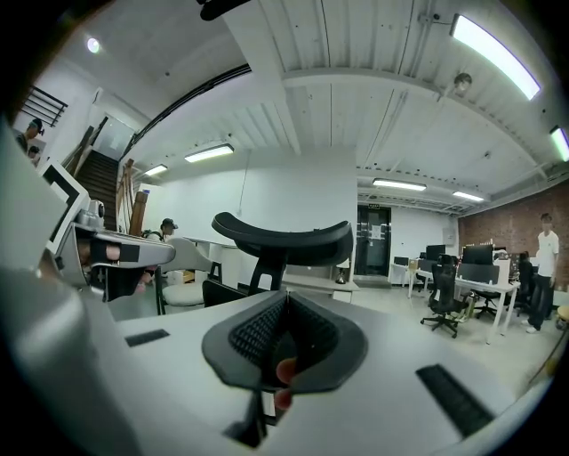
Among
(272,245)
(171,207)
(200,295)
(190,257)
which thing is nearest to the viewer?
(272,245)

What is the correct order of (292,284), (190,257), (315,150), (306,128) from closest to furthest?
(190,257) → (292,284) → (306,128) → (315,150)

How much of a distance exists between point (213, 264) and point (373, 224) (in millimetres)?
4830

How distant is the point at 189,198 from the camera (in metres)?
2.700

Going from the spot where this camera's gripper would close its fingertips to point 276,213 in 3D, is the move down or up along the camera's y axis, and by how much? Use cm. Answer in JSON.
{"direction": "up", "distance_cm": 28.0}

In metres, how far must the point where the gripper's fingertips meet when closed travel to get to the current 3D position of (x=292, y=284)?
1.499

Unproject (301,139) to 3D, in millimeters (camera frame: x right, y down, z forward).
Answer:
(247, -1506, 2050)

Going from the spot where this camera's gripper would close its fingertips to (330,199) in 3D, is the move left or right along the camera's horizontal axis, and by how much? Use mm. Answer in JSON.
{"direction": "right", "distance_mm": 655}

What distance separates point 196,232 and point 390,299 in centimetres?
466.8

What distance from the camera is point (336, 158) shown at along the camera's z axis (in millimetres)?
2022

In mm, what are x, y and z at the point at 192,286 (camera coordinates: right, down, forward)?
(-773, 479, 912)

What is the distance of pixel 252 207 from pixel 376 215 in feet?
13.787

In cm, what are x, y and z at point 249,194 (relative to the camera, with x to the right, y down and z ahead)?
(-67.2, -58.4, 229.4)

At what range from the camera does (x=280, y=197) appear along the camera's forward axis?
2.145 metres

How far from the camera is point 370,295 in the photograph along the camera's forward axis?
2.937 meters

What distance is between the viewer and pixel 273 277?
0.818 feet

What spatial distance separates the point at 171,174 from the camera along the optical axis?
3119mm

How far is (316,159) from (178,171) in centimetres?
372.9

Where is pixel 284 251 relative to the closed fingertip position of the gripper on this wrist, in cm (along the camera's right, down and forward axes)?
(0.0, -0.4, 16.2)

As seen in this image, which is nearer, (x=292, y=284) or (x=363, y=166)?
(x=292, y=284)

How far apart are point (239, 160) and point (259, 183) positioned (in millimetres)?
765

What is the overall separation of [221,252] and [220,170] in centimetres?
185.2

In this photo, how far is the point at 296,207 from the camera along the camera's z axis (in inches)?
80.86

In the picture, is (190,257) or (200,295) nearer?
(200,295)

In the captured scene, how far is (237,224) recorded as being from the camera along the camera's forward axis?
26.4cm

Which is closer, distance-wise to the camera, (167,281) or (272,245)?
(272,245)

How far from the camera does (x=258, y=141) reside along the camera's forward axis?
2.195 metres
